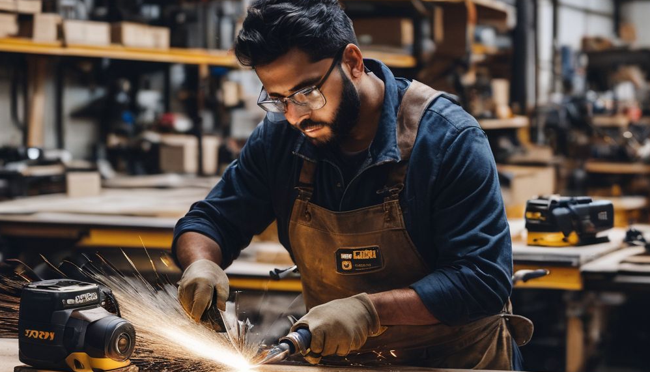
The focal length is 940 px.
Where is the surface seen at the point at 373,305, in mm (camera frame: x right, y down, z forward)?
(105, 260, 2032)

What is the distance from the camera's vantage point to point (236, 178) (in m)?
2.54

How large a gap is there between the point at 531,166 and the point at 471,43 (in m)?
1.60

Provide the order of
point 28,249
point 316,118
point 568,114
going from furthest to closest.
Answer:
point 568,114
point 28,249
point 316,118

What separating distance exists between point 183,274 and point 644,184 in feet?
19.2

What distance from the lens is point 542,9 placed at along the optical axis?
15.7 metres

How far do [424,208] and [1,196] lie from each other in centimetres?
327

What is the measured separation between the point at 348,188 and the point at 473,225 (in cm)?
34

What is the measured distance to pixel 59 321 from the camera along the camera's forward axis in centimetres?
188

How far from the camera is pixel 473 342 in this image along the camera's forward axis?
237cm

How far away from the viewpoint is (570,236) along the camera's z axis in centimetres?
373

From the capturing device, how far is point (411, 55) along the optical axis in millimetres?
7790

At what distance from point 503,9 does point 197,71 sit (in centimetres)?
375

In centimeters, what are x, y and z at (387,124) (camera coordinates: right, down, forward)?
(15, -15, 228)

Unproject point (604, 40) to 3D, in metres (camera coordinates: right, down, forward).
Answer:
(3.19, -1.65, 10.71)

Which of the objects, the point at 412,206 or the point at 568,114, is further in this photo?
the point at 568,114

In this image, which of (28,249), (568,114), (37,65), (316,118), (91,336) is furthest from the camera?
(568,114)

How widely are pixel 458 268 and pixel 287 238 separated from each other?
1.95 feet

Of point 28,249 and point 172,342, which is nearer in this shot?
point 172,342

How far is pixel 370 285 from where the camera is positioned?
231 centimetres

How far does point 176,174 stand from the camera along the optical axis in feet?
20.1

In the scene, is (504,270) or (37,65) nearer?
(504,270)

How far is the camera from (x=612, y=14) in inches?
775
